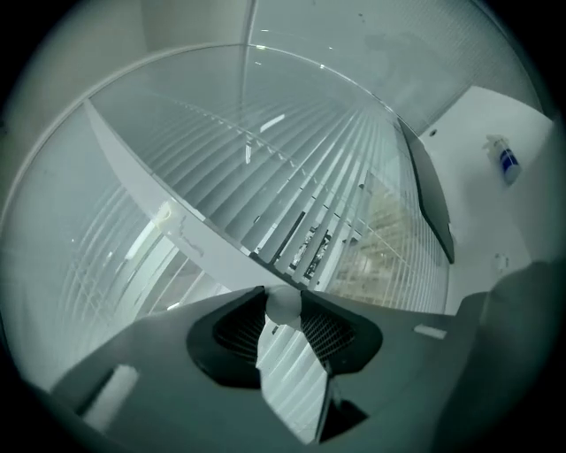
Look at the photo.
How far into the scene is the pale rod at pixel column 283, row 304, counting from the camera? Round it.

The depth is 0.10 metres.

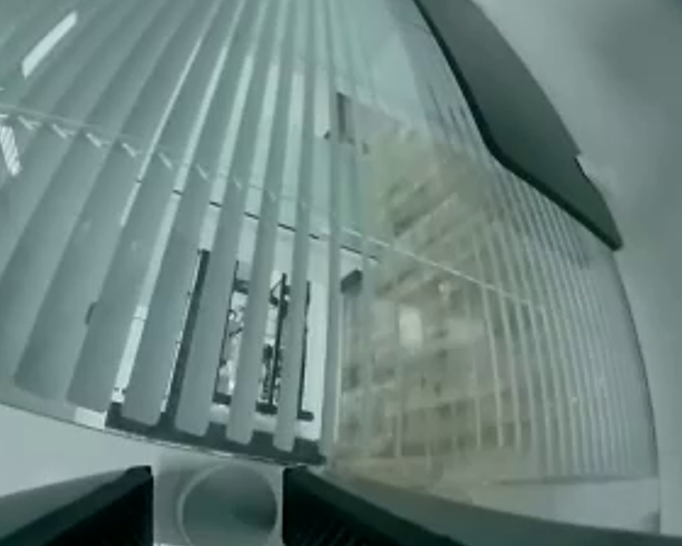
How far into the scene is the pale rod at pixel column 225, row 510, counting from the camera? Round it.

The depth is 0.09 metres.

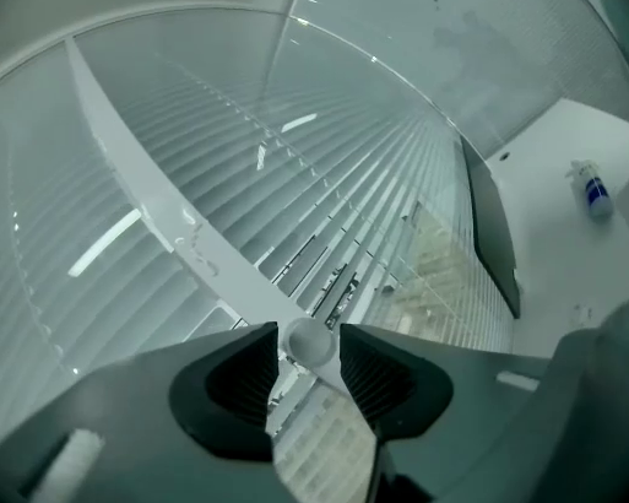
How far into the scene is point column 282, row 277, counting from the camera? Round it.

The depth is 0.16 metres.

